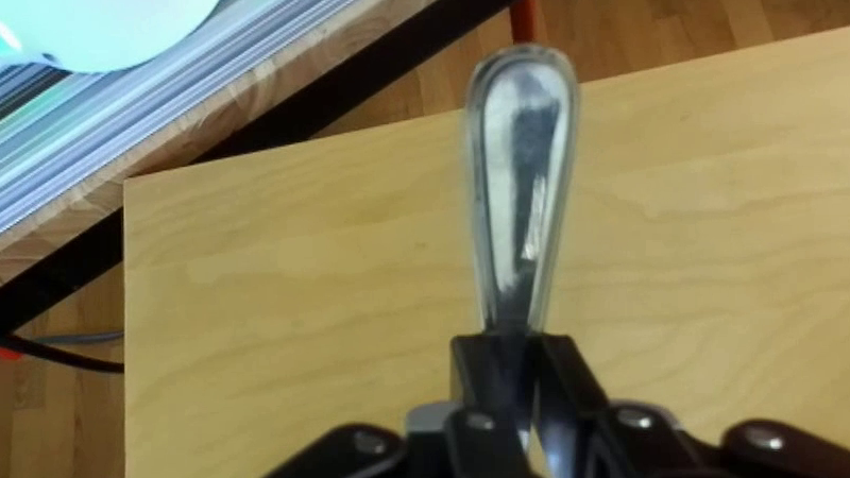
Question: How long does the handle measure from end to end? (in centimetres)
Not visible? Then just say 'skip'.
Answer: 6.0 cm

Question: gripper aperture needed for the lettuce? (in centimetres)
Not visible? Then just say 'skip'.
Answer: skip

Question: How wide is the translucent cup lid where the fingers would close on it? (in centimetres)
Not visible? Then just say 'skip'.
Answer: skip

